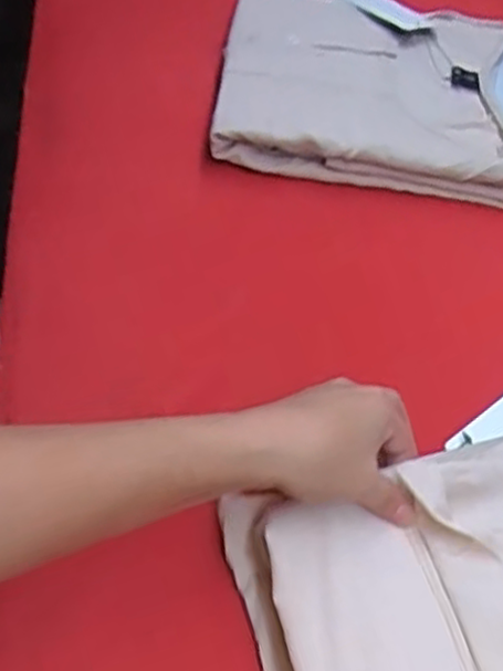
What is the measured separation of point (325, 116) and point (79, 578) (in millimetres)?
403

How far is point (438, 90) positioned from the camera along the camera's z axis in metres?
0.697

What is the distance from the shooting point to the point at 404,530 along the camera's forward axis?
445mm

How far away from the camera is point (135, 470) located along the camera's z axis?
0.370m

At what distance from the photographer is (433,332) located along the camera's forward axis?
627 millimetres

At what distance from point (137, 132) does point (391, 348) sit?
284 mm

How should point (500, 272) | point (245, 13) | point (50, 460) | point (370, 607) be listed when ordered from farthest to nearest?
point (245, 13), point (500, 272), point (370, 607), point (50, 460)

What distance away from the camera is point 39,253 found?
0.622 m

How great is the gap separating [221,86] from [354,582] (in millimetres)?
423

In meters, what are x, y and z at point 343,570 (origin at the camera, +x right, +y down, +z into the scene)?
(0.049, 0.127, 0.416)

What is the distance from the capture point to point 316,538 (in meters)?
0.422

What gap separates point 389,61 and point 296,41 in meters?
0.080

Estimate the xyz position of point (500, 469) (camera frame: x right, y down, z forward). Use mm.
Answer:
(150, 80, 463)

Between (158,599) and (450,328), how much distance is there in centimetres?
31.5

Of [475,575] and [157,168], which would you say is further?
[157,168]

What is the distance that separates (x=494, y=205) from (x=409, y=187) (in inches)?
2.79

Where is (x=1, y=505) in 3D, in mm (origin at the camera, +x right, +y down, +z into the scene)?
(-105, 73, 344)

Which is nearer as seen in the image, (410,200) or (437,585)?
(437,585)

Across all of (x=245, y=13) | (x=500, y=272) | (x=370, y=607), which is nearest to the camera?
(x=370, y=607)

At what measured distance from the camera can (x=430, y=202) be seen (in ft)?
2.140

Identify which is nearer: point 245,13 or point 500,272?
point 500,272

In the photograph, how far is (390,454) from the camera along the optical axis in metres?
0.458

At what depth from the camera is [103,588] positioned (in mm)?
455
